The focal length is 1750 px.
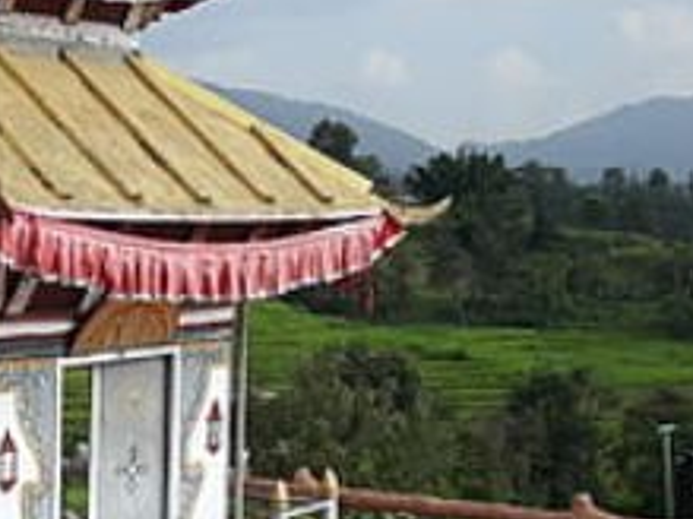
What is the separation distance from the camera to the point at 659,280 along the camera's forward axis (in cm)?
5978

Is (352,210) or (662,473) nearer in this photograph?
(352,210)

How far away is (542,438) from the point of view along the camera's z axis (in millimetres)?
35809

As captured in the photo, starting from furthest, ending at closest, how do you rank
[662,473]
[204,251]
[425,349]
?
[425,349] > [662,473] > [204,251]

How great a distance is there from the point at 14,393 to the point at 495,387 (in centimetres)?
3715

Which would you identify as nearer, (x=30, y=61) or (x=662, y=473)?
(x=30, y=61)

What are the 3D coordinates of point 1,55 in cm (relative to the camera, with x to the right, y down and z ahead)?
(-144, -86, 727)

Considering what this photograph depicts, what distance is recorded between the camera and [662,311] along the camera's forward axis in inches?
2203

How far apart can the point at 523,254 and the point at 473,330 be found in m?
6.50

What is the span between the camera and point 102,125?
7170 millimetres

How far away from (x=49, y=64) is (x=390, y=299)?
4877 cm

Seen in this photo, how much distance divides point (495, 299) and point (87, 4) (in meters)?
50.2

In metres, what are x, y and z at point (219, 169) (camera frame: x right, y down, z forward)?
(-0.54, -0.38, 7.45)

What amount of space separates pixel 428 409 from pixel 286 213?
20.3 meters

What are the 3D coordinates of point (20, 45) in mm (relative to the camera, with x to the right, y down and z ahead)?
(-1397, -922, 7447)

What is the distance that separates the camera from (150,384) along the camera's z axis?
25.3ft

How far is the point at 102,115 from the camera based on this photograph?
23.8ft

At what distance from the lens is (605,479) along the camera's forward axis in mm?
35288

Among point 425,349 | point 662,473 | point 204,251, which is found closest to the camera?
point 204,251

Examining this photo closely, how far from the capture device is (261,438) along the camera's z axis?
65.7ft

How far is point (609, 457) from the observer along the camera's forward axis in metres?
35.8

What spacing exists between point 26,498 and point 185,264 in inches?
45.6

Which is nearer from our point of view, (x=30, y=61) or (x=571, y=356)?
(x=30, y=61)
